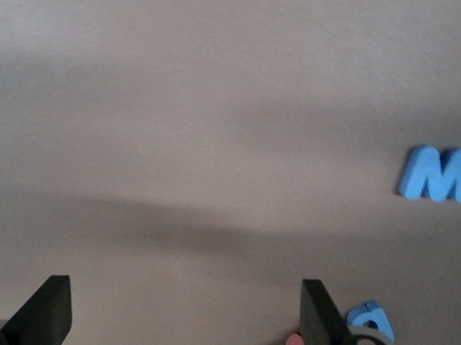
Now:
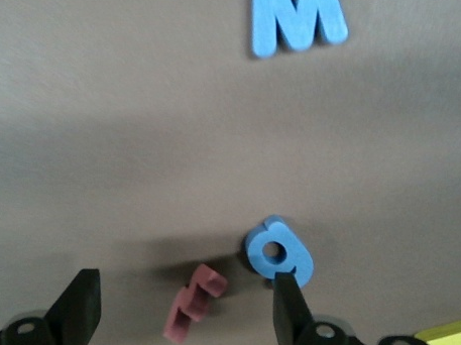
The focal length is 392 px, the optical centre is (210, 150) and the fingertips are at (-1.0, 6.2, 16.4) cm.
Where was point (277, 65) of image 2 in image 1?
[416, 205]
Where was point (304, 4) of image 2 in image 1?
[448, 173]
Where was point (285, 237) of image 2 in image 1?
[381, 319]
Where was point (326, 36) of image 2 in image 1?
[455, 197]
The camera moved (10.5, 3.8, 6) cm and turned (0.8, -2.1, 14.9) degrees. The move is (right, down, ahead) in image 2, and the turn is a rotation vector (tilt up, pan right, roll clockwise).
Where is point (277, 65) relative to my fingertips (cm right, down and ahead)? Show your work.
Same point in image 1: (416, 205)
Lens distortion: small
With the camera's turn undone = (416, 205) rotated by (-0.8, 2.1, -14.9) degrees = (443, 154)
Parallax in x = 443 − 277 = 166 px
Pixels from centre = 443 − 210 = 233 px
Depth = (focal length × move right − pixels from centre × move ahead) / parallax = (392 × 10.5 − 233 × 6) / 166 = (4116 − 1398) / 166 = 2718 / 166 = 16.4 cm
Right of the camera = (x − centre x) × depth / focal length = (277 − 210) × 16.4 / 392 = 2.8 cm
Down from the camera = (y − centre y) × depth / focal length = (65 − 150) × 16.4 / 392 = -3.6 cm
Offset = (right, down, depth) − fingertips = (2.8, -3.6, 16.4) − (-1.0, 6.2, 16.4) = (3.8, -9.8, 0.0) cm
Would the fingertips close on that exact spot? no
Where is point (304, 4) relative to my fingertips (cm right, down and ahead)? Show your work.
Same point in image 1: (448, 173)
Lens distortion: small
With the camera's turn undone = (448, 173) rotated by (-0.8, 2.1, -14.9) degrees = (466, 114)
Parallax in x = 466 − 304 = 162 px
Pixels from centre = 466 − 210 = 256 px
Depth = (focal length × move right − pixels from centre × move ahead) / parallax = (392 × 10.5 − 256 × 6) / 162 = (4116 − 1536) / 162 = 2580 / 162 = 15.9 cm
Right of the camera = (x − centre x) × depth / focal length = (304 − 210) × 15.9 / 392 = 3.8 cm
Down from the camera = (y − centre y) × depth / focal length = (4 − 150) × 15.9 / 392 = -5.9 cm
Offset = (right, down, depth) − fingertips = (3.8, -5.9, 15.9) − (-1.0, 6.2, 16.4) = (4.8, -12.1, -0.5) cm
Would the fingertips close on that exact spot? no
